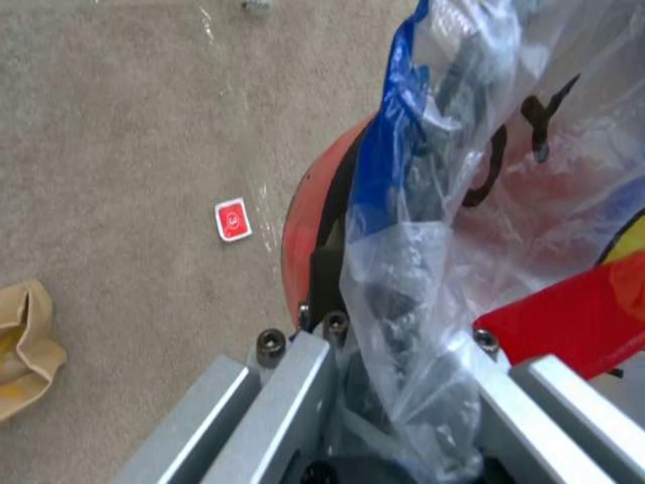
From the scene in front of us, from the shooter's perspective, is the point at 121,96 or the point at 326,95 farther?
the point at 326,95

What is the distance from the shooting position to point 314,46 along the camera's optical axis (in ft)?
2.135

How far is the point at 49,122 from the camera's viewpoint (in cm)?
42.5

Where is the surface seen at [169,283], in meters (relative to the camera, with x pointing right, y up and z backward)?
(-0.210, -0.045, -0.450)

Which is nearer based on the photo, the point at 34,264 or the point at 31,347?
the point at 31,347

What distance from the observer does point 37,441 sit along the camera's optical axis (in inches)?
14.16

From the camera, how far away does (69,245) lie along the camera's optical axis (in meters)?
0.408

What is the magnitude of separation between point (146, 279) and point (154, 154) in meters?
0.139

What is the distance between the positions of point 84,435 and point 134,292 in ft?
0.436

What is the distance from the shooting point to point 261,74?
582 mm

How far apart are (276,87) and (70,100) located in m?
0.306

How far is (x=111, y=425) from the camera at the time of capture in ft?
1.281

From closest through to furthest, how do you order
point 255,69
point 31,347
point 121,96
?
point 31,347 → point 121,96 → point 255,69

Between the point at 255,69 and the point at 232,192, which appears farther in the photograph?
the point at 255,69

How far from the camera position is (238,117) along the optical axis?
0.545m

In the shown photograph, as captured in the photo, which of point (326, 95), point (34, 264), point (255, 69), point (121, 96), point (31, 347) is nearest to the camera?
point (31, 347)

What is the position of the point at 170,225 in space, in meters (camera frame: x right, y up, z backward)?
(-0.216, 0.015, -0.466)

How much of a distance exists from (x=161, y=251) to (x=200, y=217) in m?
0.065

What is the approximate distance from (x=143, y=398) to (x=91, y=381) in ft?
0.198

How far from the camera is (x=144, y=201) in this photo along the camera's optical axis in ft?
1.498

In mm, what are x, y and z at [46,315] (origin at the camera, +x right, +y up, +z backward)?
(-303, -63, -358)

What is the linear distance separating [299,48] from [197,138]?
0.252 metres

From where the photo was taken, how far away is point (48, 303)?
0.368 m
